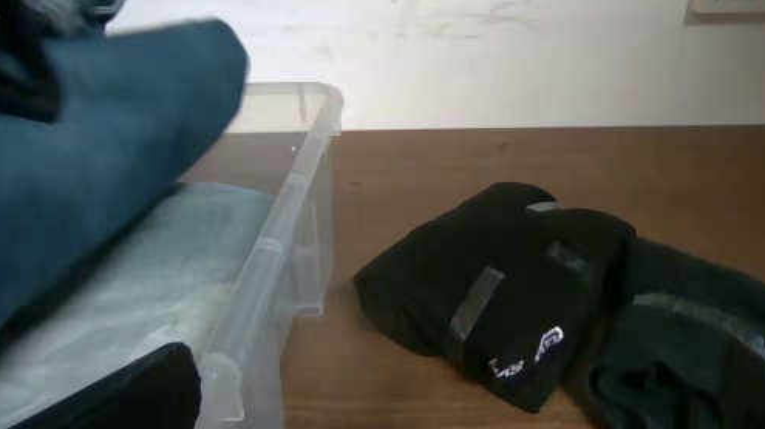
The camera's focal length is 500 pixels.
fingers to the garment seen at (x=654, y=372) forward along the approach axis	11.9 centimeters
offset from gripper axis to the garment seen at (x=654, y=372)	right by 11.0 centimeters, then down by 11.9 centimeters
